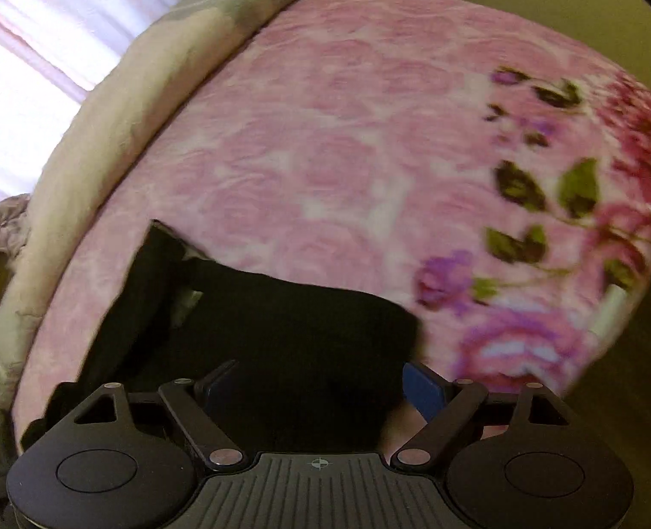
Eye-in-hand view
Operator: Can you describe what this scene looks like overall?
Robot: A dark piece of cloth lies on a pink fabric printed with roses, purple flowers and green leaves. A cream padded edge curves along the left side, with bright light in the upper left corner. The black and grey gripper is visible along the bottom of the view.
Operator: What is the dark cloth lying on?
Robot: It is lying on a pink fabric with a floral print.
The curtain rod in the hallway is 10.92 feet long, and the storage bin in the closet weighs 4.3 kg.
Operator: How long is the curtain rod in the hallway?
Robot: 10.92 feet
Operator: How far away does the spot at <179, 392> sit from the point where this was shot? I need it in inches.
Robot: I'd say 3.1 in.
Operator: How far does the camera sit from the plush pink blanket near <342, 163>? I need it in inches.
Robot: Depth: 14.2 in.
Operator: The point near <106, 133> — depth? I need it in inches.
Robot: I'd estimate 21.7 in.
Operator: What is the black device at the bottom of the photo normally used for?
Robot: Gripping and picking up objects
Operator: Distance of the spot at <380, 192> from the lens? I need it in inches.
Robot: Approximately 13.0 in.
